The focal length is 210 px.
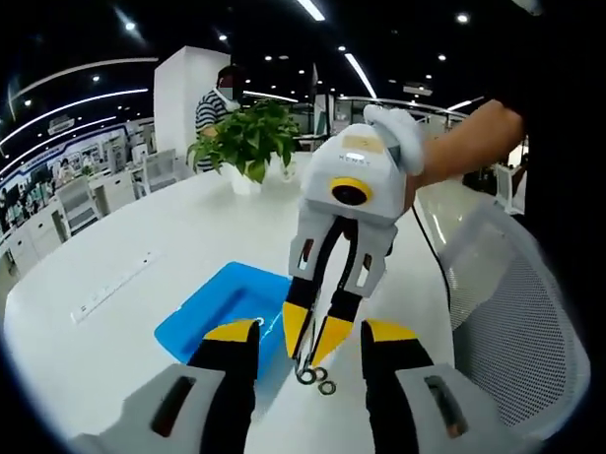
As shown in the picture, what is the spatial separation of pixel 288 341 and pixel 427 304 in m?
0.245

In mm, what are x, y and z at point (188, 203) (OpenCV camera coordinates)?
(-424, -88, 687)

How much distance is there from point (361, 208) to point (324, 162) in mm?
44

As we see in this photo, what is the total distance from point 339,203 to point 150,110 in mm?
5653

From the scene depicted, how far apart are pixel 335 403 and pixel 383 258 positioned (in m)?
0.162

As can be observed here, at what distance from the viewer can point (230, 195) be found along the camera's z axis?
74.3cm

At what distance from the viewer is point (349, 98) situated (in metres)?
5.361

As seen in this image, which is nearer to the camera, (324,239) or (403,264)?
(324,239)

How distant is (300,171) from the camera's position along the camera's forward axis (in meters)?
1.066

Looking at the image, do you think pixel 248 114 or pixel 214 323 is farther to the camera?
pixel 248 114

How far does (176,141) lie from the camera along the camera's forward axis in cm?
253.2

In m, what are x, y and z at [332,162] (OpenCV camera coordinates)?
(0.017, -0.039, 0.118)

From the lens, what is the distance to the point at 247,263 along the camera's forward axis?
38.3 centimetres

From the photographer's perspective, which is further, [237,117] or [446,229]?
[446,229]

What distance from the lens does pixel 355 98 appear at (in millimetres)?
5298

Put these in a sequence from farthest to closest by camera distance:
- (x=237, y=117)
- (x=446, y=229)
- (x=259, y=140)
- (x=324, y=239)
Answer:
(x=446, y=229) → (x=237, y=117) → (x=259, y=140) → (x=324, y=239)

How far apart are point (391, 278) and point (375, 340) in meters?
0.283

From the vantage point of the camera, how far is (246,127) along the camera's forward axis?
59.4 centimetres

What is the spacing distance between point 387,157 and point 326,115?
1964mm

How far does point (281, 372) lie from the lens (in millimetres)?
194

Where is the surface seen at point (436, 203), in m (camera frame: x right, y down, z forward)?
(2.209, -0.399, 2.951)

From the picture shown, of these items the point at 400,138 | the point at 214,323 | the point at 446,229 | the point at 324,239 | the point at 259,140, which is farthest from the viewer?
the point at 446,229

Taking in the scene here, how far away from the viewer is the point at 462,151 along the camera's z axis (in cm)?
19.5
